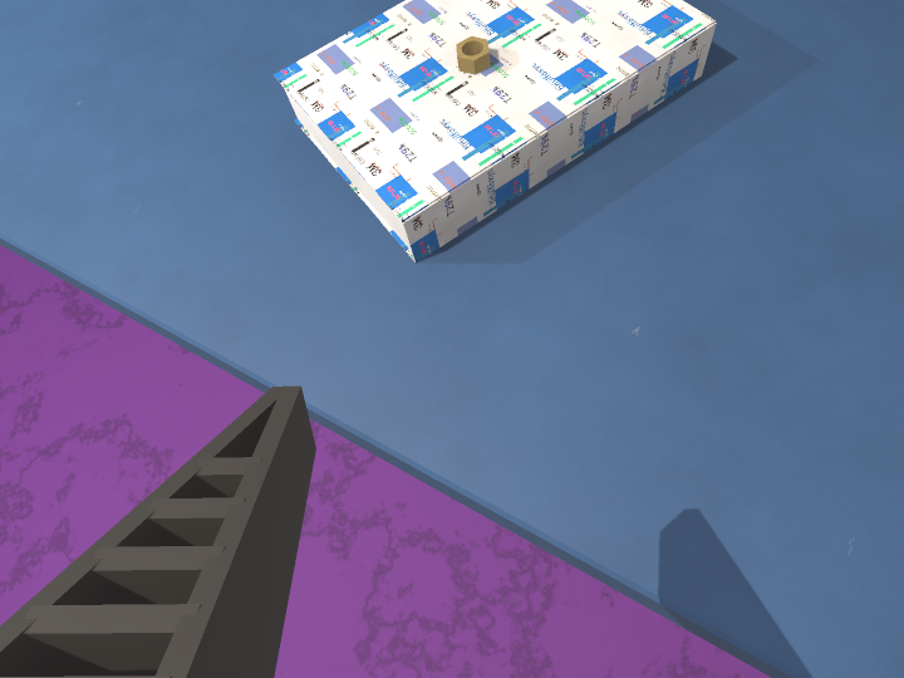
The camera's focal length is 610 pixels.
### side-to-side offset of the book from fingertips
0.9 cm to the left

### you're the gripper. is the spot at 706,231 less than 30 cm from your fingertips?
yes

### What is the Euclidean distance from the gripper fingertips to the nut?
about 25.4 cm

### Fingertips to the spot at 402,33, what's the distance?
about 29.6 cm

